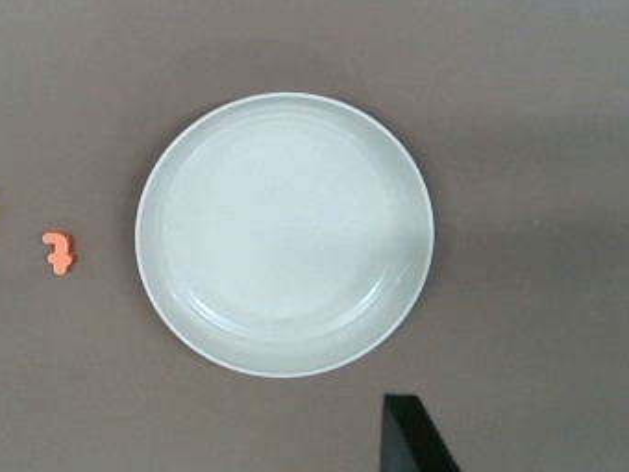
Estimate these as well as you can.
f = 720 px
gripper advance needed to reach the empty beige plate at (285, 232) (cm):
32.9
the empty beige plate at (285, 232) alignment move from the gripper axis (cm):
5.6 right, 3.6 down
